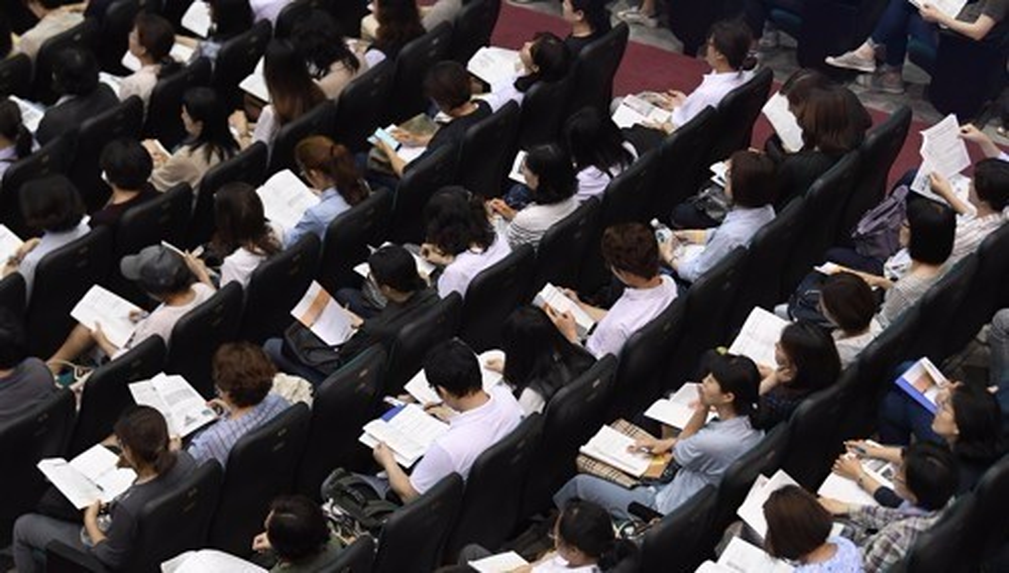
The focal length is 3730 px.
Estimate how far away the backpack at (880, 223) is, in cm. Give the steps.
Endpoints: (896, 187), (882, 261)
Real size ~ 35.2 cm
Apparent size = sqrt((896 - 882)**2 + (261 - 187)**2) = 75 px
Distance from the camera = focal length * real size / apparent size = 3730 * 35.2 / 75 = 1750.6 cm
